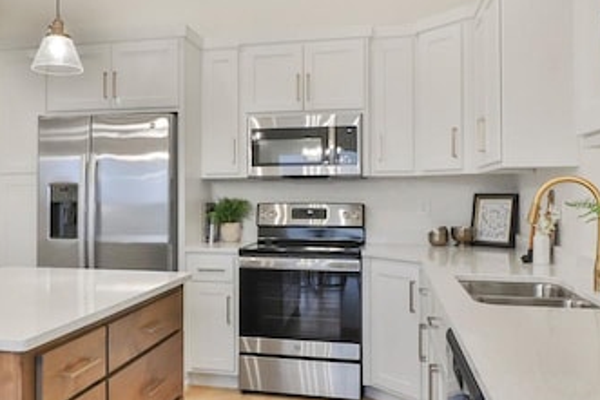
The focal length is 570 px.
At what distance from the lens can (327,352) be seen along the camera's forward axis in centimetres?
344

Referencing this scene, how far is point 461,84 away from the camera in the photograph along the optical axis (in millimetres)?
3477

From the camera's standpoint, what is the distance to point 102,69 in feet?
12.3

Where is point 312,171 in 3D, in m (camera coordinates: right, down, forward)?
(0.07, -0.19, 3.77)

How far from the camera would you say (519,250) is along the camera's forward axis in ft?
11.3

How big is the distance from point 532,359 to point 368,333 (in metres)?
2.24

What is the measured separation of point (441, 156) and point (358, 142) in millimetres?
524

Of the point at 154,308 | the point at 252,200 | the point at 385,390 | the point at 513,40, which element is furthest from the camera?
the point at 252,200

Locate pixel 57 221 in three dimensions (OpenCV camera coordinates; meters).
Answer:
(-1.66, 0.15, 3.70)

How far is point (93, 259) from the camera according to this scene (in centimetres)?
362

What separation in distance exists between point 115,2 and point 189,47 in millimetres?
1117

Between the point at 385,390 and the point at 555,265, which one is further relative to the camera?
the point at 385,390

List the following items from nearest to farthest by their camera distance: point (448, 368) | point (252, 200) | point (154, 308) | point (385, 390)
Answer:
point (448, 368), point (154, 308), point (385, 390), point (252, 200)

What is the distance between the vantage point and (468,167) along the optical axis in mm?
3409

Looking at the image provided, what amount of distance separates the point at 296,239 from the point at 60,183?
1676mm

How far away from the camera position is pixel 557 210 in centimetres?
310

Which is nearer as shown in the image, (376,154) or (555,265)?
(555,265)

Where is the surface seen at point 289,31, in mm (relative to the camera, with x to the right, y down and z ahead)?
(-86, -1109, 3798)

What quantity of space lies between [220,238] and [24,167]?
1.46m

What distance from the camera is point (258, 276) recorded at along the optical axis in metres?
3.51

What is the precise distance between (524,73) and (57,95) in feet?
9.57

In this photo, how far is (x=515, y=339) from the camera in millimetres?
1387

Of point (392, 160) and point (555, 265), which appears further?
point (392, 160)
